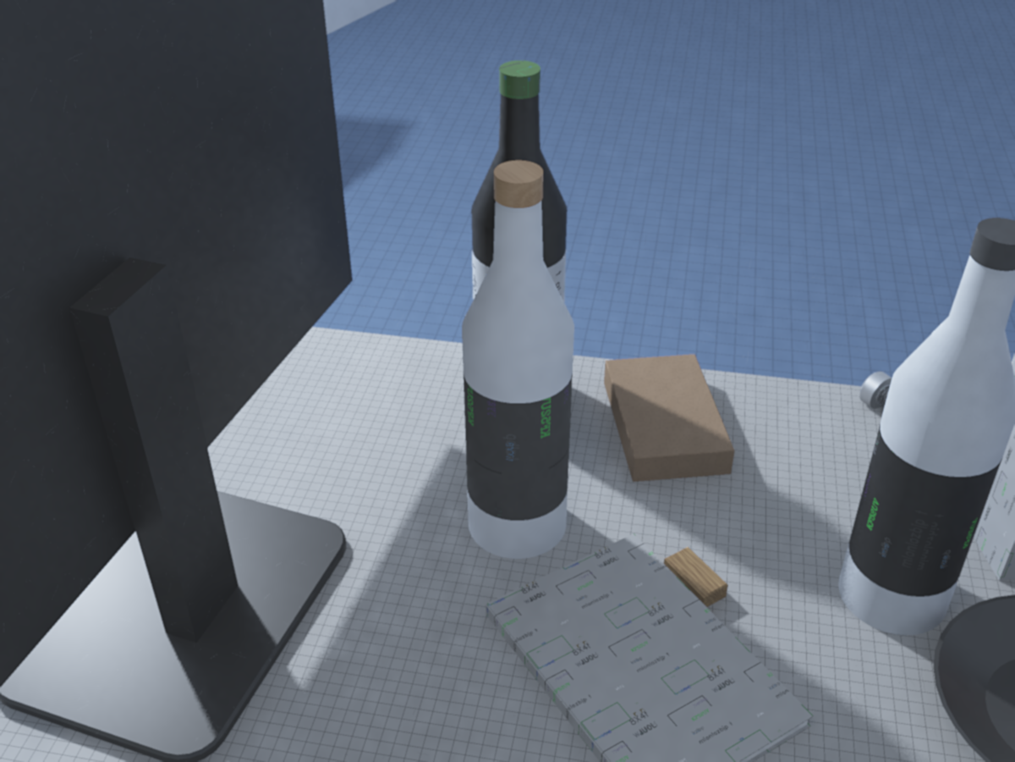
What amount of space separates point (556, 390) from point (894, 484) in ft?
0.741

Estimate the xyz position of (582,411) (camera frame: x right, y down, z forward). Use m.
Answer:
(0.065, 0.027, 0.968)

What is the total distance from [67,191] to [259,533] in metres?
0.339

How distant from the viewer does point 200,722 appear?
70.7cm

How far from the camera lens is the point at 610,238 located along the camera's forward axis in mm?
2695

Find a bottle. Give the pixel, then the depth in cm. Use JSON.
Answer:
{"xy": [518, 382], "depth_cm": 72.9}

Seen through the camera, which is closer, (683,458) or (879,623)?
(879,623)

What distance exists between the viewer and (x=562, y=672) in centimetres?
73.5

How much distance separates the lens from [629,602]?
782 millimetres

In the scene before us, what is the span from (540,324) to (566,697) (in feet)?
0.795

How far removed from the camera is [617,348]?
233.7 centimetres

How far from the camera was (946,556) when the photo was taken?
0.726 m

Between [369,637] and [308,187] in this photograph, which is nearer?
[369,637]

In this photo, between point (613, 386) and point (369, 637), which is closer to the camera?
point (369, 637)

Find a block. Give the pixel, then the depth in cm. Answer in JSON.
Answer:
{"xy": [697, 576], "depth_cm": 79.7}

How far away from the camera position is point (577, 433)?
37.20 inches

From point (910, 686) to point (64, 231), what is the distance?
0.597 m

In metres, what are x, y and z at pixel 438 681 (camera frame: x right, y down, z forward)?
(-0.046, 0.202, 0.743)

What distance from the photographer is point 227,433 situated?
3.108ft
